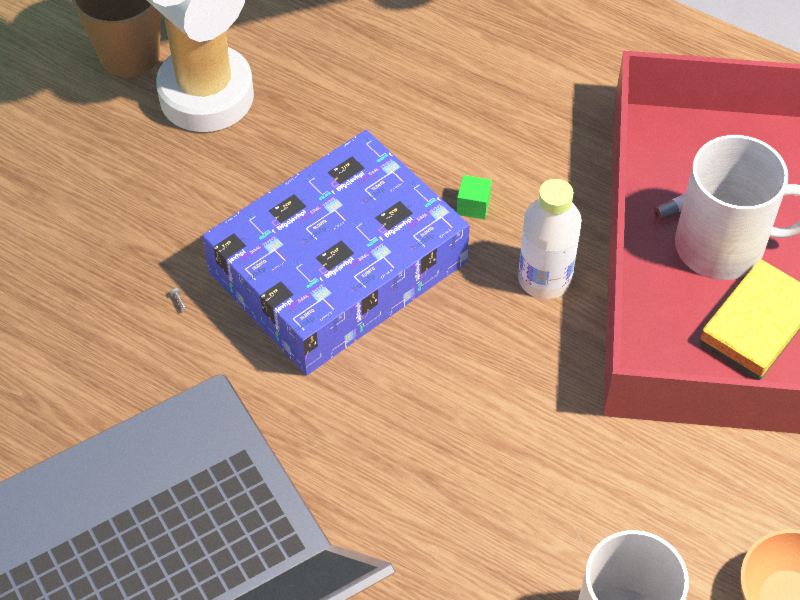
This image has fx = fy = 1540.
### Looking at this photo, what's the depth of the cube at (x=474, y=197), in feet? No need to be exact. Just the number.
5

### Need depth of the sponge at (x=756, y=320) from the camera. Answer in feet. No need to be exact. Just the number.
5

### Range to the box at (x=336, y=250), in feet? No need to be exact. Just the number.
5

